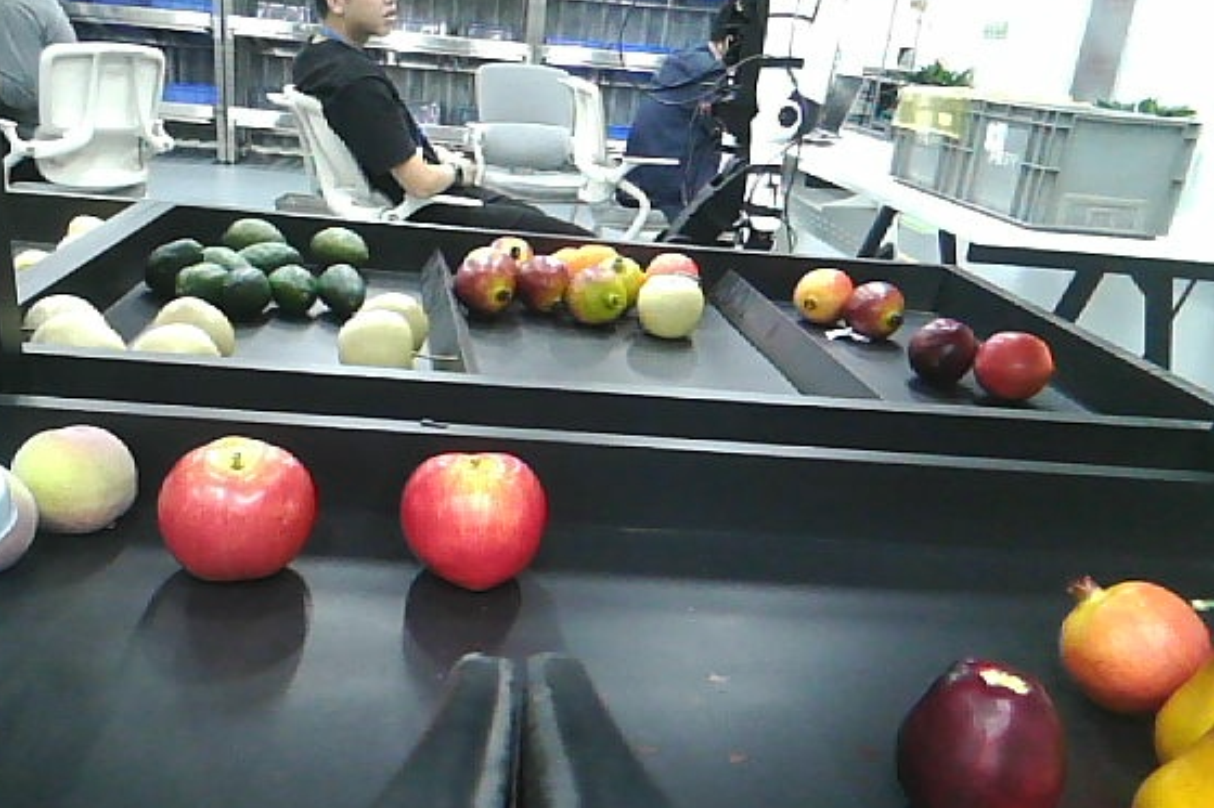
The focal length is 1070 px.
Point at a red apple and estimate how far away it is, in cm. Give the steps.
Position in the image: (235, 503)
Endpoints: (159, 507), (315, 507)
Apparent size = 315 - 159 = 156 px
True size ≈ 9.8 cm
Depth = focal length × true size / apparent size = 1070 × 9.8 / 156 = 67.2 cm
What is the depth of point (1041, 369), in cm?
117.1
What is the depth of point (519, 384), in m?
0.931
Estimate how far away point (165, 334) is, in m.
0.971
